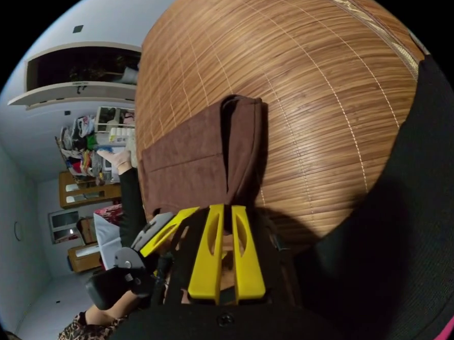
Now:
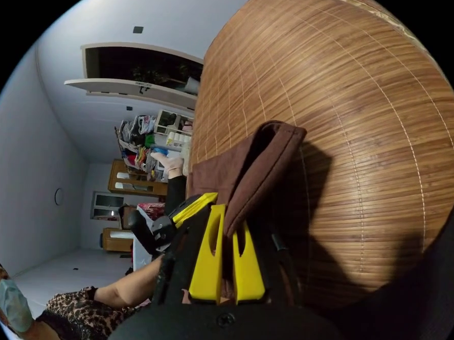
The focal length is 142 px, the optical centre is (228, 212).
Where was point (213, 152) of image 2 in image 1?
[159, 134]
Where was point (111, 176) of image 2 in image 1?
[60, 191]
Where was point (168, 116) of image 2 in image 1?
[108, 112]
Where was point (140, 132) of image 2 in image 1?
[81, 135]
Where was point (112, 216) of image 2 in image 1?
[72, 234]
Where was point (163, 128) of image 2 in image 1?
[103, 126]
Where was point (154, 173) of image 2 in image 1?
[102, 175]
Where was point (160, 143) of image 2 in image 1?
[102, 142]
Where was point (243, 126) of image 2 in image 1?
[185, 104]
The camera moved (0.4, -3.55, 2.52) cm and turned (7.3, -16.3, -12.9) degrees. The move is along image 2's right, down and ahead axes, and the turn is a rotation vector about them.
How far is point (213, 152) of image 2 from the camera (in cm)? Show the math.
In image 1: (159, 134)
Lens distortion: too large to triangulate
Depth by eye: about 47.1 cm
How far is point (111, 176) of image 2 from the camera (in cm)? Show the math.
In image 1: (60, 191)
Lens distortion: too large to triangulate
Depth by eye: about 408.6 cm
